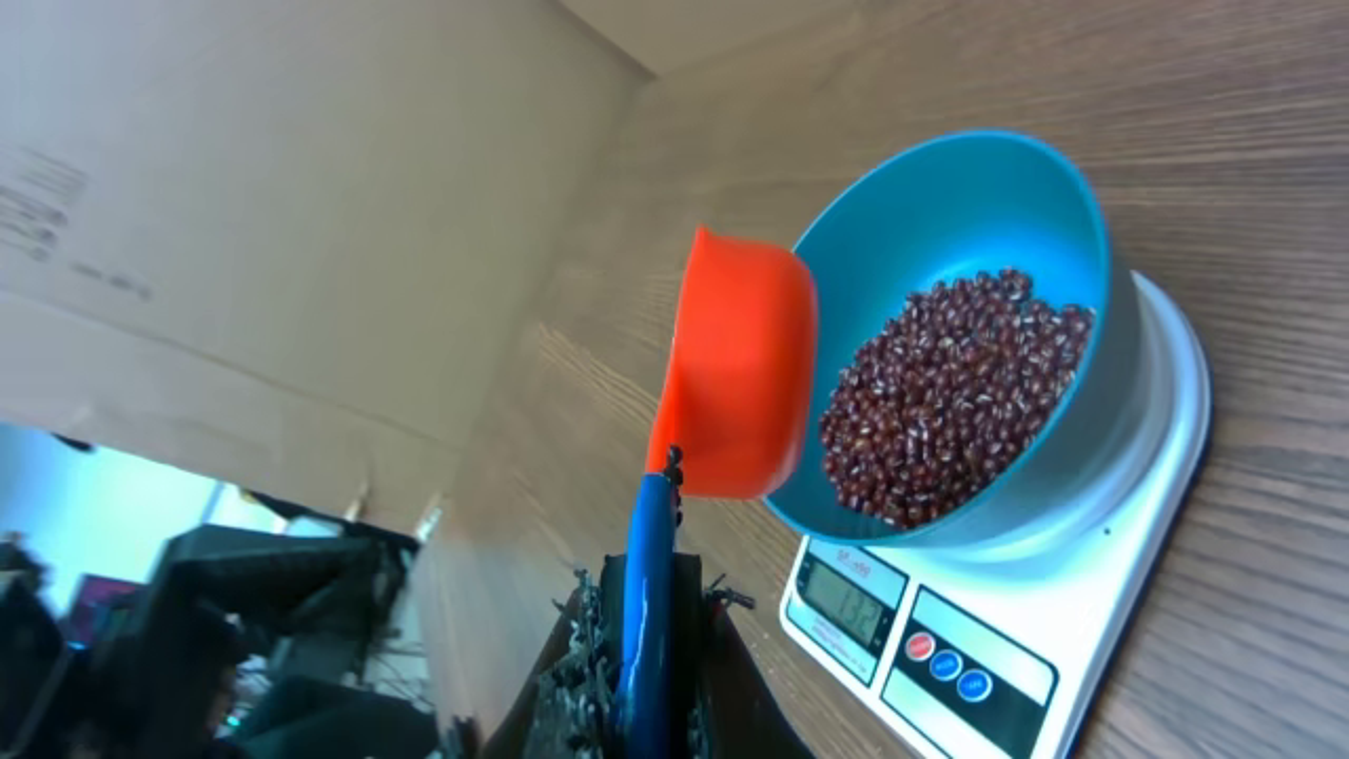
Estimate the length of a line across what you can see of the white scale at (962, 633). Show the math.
Actual span ~ 17.8 cm
Opposite edges: (865, 703), (1207, 429)
Apparent span = sqrt((1207 - 865)**2 + (703 - 429)**2) = 438 px
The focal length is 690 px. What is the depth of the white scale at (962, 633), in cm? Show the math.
Distance from the camera = focal length * actual span / apparent span = 690 * 17.8 / 438 = 28.0 cm
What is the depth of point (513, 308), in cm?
101.5
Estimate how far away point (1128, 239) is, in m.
0.308
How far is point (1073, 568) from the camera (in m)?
0.252
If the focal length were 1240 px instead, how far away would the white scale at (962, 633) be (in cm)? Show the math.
Distance from the camera = focal length * actual span / apparent span = 1240 * 17.8 / 438 = 50.4 cm
